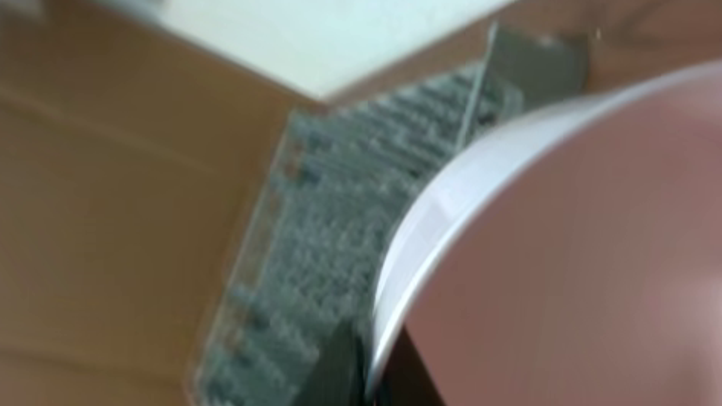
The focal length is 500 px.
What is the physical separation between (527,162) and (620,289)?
0.077m

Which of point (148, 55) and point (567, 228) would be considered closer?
point (567, 228)

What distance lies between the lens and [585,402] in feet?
0.449

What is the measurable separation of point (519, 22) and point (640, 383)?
0.473m

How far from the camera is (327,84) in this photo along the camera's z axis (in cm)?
93.8

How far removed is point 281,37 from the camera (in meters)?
0.806

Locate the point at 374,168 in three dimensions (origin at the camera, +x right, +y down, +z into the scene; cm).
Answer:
(1.6, -3.9, 55.9)

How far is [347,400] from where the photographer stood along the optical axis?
0.065 m

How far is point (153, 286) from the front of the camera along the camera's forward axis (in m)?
0.867

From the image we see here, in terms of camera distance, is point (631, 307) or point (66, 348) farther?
point (66, 348)

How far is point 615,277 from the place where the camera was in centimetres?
13.4

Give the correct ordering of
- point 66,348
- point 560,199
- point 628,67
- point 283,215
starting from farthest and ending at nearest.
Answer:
1. point 66,348
2. point 283,215
3. point 628,67
4. point 560,199

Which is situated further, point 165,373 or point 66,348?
point 165,373

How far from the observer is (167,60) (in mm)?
864

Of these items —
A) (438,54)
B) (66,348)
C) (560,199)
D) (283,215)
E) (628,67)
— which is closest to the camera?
(560,199)

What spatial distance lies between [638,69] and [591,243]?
1.022 ft

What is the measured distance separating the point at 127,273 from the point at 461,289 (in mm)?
839

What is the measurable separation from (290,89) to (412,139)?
0.544m

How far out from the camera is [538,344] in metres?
0.136

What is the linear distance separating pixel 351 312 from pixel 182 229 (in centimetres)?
43.7

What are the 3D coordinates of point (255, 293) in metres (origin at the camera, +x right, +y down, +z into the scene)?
(-0.163, 0.140, 0.777)

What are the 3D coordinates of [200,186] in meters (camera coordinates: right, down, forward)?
(-0.289, -0.030, 0.896)

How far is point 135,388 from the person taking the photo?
2.860 ft
